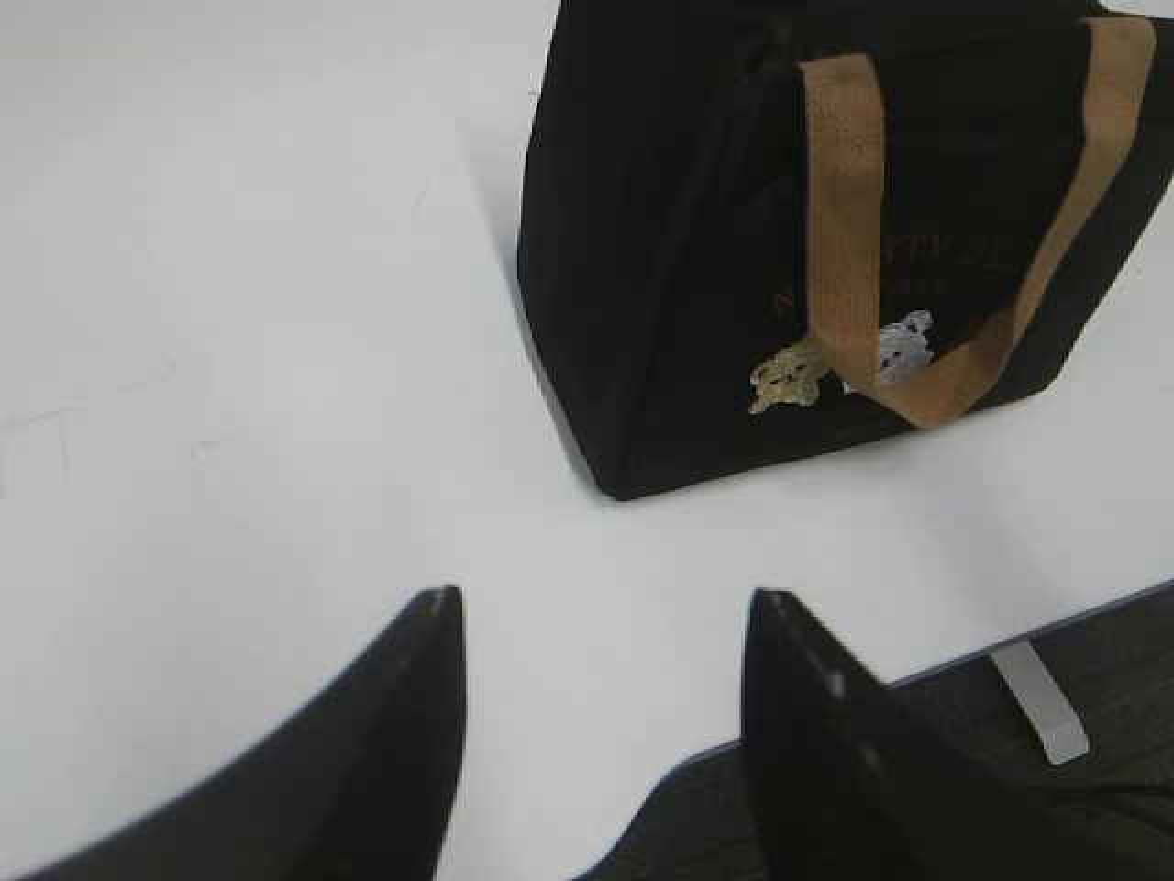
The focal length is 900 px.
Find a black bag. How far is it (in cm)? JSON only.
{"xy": [697, 276], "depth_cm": 32.0}
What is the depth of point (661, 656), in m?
0.36
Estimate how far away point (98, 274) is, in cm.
47.2
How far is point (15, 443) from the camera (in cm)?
41.0
